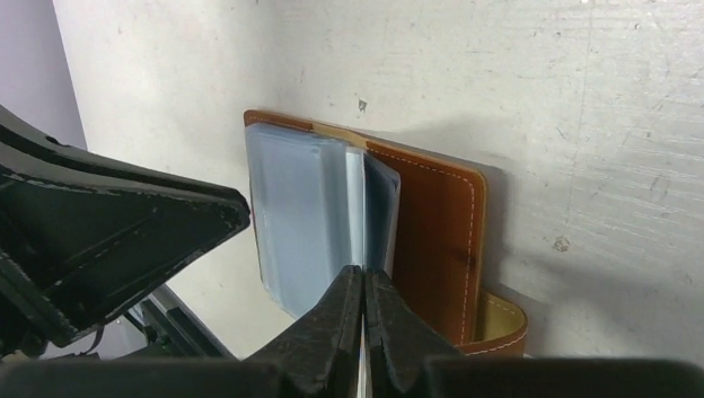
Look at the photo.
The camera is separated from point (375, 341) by 88 millimeters.
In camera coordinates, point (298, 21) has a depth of 217 millimeters.
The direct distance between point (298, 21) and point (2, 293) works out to 156 millimeters.
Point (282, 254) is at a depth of 254 millimeters.
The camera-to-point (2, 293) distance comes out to 178 millimeters.
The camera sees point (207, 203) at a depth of 207 millimeters.
